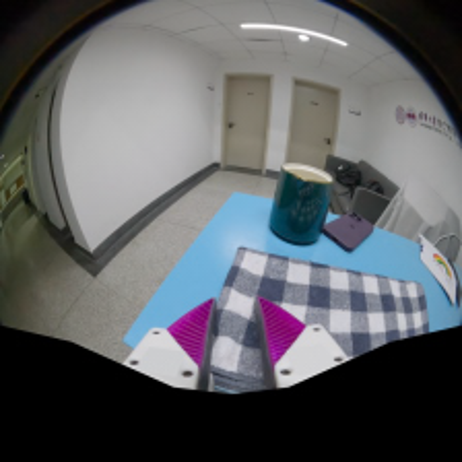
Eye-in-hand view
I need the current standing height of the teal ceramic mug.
4.7 inches
